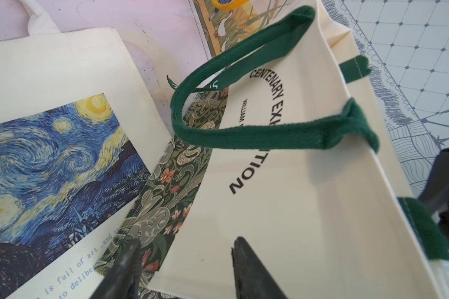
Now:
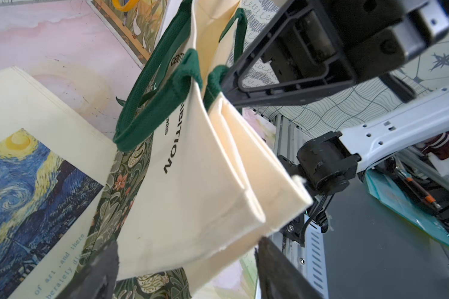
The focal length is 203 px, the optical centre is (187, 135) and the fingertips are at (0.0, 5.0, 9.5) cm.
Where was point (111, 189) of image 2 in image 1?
[156, 179]
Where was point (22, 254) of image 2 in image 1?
[75, 220]
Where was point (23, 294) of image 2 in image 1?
[67, 262]
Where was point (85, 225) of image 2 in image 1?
[128, 208]
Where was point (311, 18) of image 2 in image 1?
out of view
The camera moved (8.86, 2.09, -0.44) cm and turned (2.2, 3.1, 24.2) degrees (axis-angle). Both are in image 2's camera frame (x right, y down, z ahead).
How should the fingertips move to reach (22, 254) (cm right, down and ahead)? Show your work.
In image 1: (75, 220)
Lens distortion: small
Without the rotation = (75, 220) rotated by (-2.2, -3.1, -24.2) degrees = (107, 275)
Parallax in x = 107 − 22 = 85 px
Pixels from centre = 107 − 187 = -80 px
Depth = (focal length × move right − pixels from centre × move ahead) / parallax = (203 × 8.86 − (-80) × (-0.44)) / 85 = (1798.58 − 35.2) / 85 = 1763.38 / 85 = 20.7 cm
Right of the camera ≈ -16.9 cm
Down from the camera ≈ 11.4 cm
Offset = (right, down, depth) − fingertips = (-16.9, 11.4, 20.7) − (0.0, 5.0, 9.5) = (-16.9, 6.4, 11.2) cm
If I closed now, would that point be between the fingertips? no
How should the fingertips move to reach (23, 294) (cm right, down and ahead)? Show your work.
In image 1: (67, 262)
Lens distortion: small
Without the rotation = (67, 262) rotated by (-2.2, -3.1, -24.2) degrees = (117, 320)
Parallax in x = 117 − 23 = 94 px
Pixels from centre = 117 − 187 = -70 px
Depth = (focal length × move right − pixels from centre × move ahead) / parallax = (203 × 8.86 − (-70) × (-0.44)) / 94 = (1798.58 − 30.8) / 94 = 1767.78 / 94 = 18.8 cm
Right of the camera ≈ -15.3 cm
Down from the camera ≈ 13.9 cm
Offset = (right, down, depth) − fingertips = (-15.3, 13.9, 18.8) − (0.0, 5.0, 9.5) = (-15.3, 8.9, 9.3) cm
If I closed now, would that point be between the fingertips? no
